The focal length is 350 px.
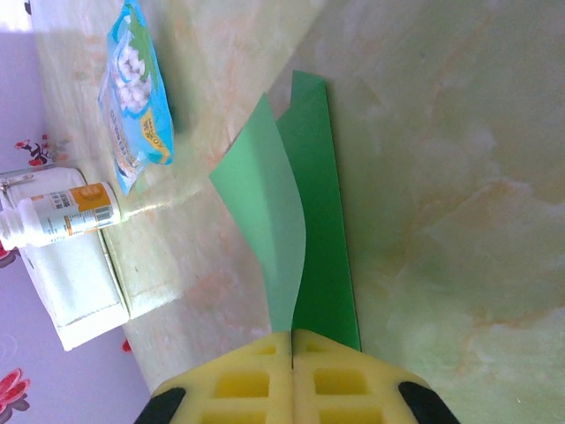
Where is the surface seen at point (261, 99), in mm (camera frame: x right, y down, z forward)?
(-9, -44, 134)

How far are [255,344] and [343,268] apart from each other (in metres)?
0.057

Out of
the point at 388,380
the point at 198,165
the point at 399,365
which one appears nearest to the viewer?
the point at 388,380

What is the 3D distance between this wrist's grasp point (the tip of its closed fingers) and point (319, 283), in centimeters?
5.0

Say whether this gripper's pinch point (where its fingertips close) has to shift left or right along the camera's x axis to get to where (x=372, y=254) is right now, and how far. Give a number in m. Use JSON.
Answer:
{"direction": "right", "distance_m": 0.029}

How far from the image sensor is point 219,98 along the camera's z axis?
163mm

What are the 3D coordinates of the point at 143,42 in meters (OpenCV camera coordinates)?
(-0.075, -0.090, 0.180)

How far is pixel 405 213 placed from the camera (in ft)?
0.345

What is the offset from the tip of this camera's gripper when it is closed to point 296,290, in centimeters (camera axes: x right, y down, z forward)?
(0.3, -0.2, 6.1)

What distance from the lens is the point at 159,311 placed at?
379mm

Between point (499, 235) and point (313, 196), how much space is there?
0.207 feet

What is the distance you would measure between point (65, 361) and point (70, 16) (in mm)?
605

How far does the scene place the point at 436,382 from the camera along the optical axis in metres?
0.116

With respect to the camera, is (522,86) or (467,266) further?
(467,266)

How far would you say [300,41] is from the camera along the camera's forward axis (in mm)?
116

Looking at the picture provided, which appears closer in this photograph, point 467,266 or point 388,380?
point 388,380

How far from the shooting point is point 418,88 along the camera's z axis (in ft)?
0.298

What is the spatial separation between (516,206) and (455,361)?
0.180 feet

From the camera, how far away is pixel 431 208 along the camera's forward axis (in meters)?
0.098

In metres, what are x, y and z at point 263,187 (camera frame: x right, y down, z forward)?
(-0.009, -0.011, 0.151)

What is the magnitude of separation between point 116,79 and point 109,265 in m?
0.371

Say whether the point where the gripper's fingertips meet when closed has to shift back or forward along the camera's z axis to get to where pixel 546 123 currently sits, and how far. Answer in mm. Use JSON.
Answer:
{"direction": "back", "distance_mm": 20}

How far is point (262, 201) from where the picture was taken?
15.5 cm

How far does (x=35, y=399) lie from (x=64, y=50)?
0.592m

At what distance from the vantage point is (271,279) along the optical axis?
171mm

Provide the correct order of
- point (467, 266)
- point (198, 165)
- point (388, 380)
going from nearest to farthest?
1. point (388, 380)
2. point (467, 266)
3. point (198, 165)
